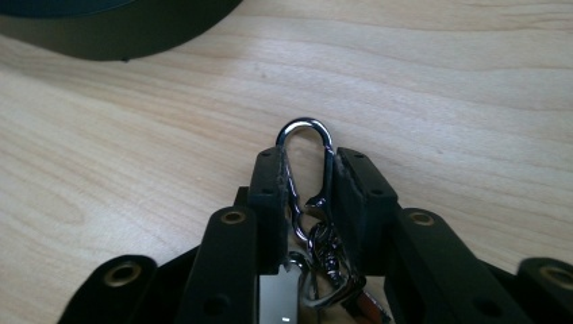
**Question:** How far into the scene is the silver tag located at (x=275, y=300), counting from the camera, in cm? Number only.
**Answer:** 9

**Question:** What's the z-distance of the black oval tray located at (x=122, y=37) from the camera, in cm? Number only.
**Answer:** 11

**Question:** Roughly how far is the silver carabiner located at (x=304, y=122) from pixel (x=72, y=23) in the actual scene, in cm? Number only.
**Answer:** 9

